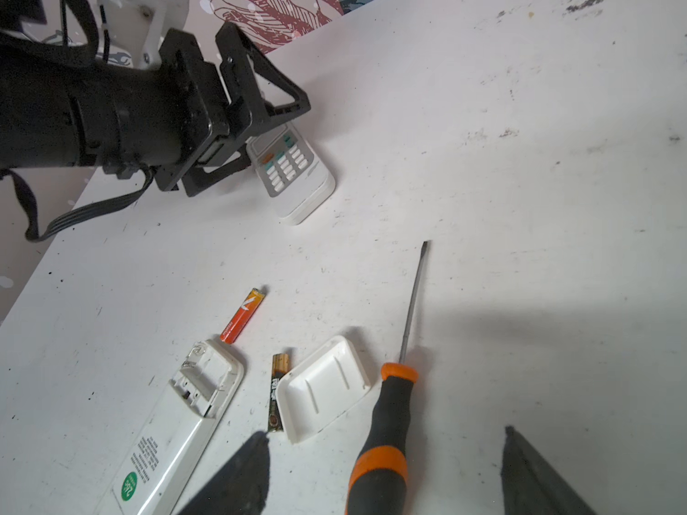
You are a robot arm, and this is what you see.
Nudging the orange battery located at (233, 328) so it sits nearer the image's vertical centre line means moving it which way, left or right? right
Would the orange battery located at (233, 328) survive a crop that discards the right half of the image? yes
